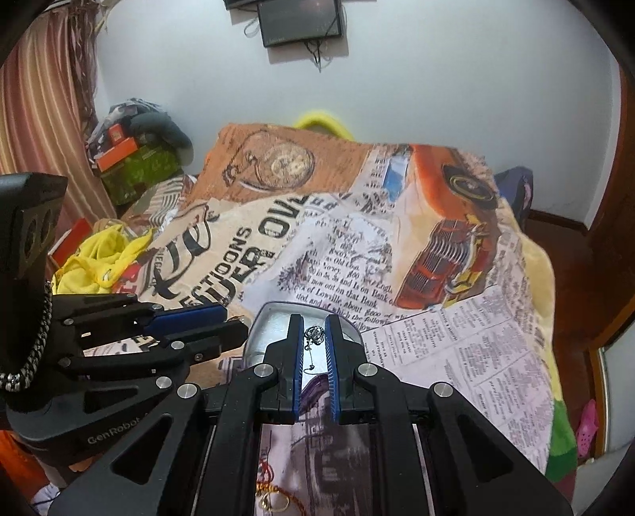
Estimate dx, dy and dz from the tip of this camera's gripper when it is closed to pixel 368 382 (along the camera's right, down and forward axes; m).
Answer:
(0.018, 0.002, -0.058)

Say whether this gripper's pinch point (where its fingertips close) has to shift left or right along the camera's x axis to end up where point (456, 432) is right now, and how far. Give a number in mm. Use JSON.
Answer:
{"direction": "right", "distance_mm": 38}

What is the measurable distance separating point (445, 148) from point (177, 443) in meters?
0.717

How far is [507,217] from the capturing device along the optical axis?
1.174ft

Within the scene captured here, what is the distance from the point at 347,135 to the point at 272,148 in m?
0.819

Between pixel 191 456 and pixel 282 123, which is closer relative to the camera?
pixel 191 456

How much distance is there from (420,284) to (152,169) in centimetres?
164.1

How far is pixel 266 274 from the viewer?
26.1 cm

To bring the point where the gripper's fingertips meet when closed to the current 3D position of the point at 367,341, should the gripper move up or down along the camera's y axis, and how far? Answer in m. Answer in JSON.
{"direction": "down", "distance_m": 0.036}

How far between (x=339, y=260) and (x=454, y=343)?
0.151m

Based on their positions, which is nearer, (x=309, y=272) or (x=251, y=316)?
(x=251, y=316)

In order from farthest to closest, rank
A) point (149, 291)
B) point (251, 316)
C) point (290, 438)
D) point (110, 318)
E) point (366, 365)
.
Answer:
point (149, 291) → point (251, 316) → point (290, 438) → point (110, 318) → point (366, 365)

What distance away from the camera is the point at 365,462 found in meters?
0.128

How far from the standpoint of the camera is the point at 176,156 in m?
1.446

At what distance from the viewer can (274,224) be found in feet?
1.019

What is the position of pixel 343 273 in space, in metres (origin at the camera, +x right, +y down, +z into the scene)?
(0.036, 0.012, 0.259)

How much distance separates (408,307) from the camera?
237 millimetres

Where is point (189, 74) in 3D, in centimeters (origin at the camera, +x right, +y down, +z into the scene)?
(-73.6, -115.1, 103.3)

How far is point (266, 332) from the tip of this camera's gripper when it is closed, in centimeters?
9.2

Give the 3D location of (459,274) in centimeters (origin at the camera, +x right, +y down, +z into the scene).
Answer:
(18.2, 1.4, 25.8)

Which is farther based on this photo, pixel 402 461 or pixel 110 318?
pixel 110 318

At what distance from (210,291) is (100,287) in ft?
1.404

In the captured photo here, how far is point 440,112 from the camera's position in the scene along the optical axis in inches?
37.00

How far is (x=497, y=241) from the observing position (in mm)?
289

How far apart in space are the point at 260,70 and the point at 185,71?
519mm

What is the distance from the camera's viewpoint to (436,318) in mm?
214

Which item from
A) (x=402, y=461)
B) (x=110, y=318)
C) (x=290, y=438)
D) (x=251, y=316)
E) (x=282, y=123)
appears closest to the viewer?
(x=402, y=461)
